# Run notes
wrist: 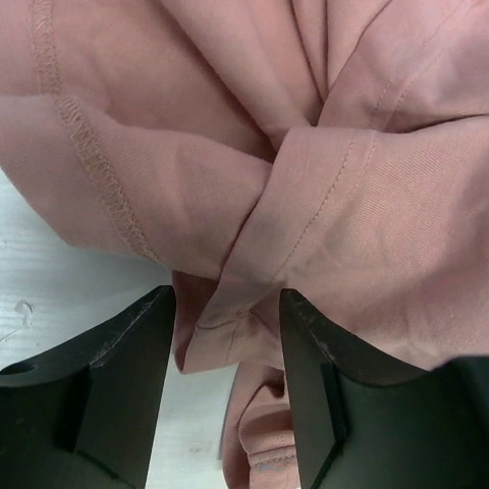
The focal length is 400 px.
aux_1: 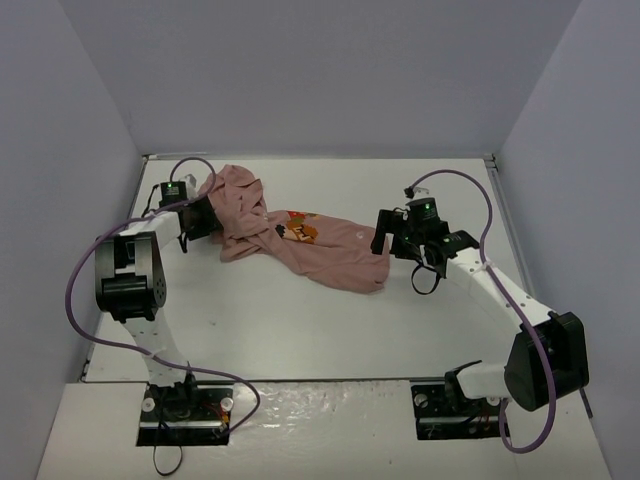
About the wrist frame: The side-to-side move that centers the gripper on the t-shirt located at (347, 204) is 1.5 in right.
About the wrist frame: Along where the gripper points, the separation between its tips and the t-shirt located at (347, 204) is 0.4 in.
